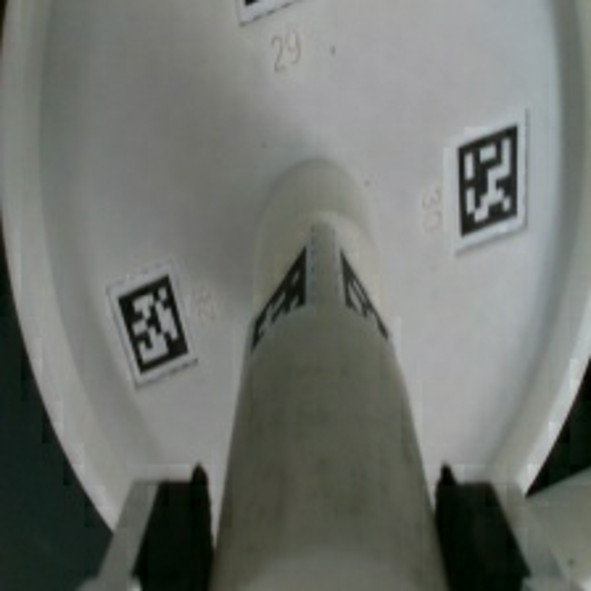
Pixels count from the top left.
Input: More than 0.2 metres between the camera and the point at [339, 64]? Answer yes or no.
Output: No
Input: farther from camera: the point at [112, 77] than the point at [568, 320]? Answer yes or no.
Output: No
Input: Please tell me the depth of the point at [43, 375] as seen from the camera. I need it in meters. Leave out the unit.
Output: 0.153
Input: What's the range from the camera to the point at [146, 420]? I need it in meters. Leave out the unit.
Output: 0.172
Input: What's farther from the viewpoint: the point at [135, 220] or the point at [3, 465]?
Output: point at [3, 465]
Input: How far from the point at [568, 320] is the point at [146, 420]? I need it in meters. Leave out the unit.
Output: 0.168
